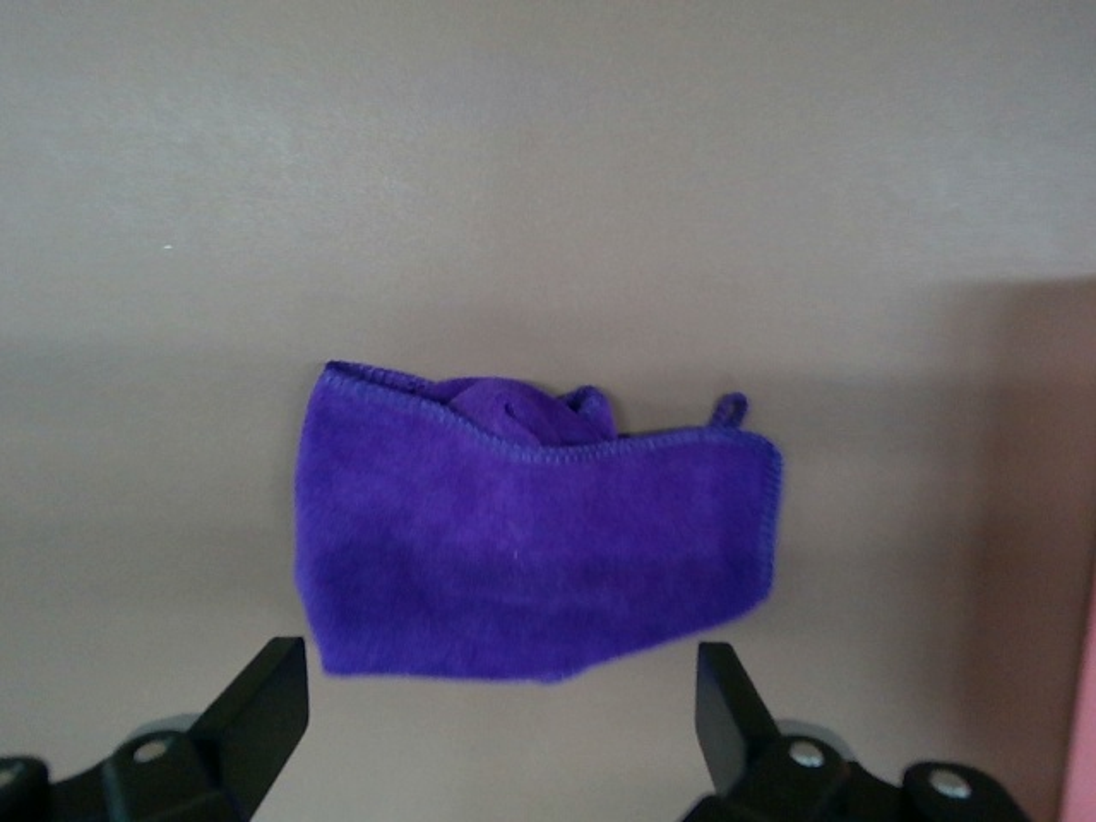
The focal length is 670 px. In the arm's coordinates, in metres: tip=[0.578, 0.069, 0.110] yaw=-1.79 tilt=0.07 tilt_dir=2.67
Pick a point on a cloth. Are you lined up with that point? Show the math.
Cloth: at (533, 533)
Going straight down, the gripper lands at: (524, 531)
Gap right in the image ≈ 0.003 m
Gap up in the image ≈ -0.001 m
Image right, in the arm's axes = (cos(yaw), sin(yaw)) = (cos(-1.79), sin(-1.79)) = (-0.217, -0.976)
Image up, in the arm's axes = (-sin(yaw), cos(yaw)) = (0.976, -0.217)
Move = gap right * image right + gap up * image up = 0.003 * (-0.217, -0.976) + (-0.001) * (0.976, -0.217) = (-0.002, -0.003) m
Goal = tip + move = (0.578, 0.069) + (-0.002, -0.003) = (0.576, 0.066) m
Length of the move = sqrt((-0.002)^2 + (-0.003)^2) = 0.004 m
Lined up (within 0.02 m)? 0.004 < 0.02, so yes
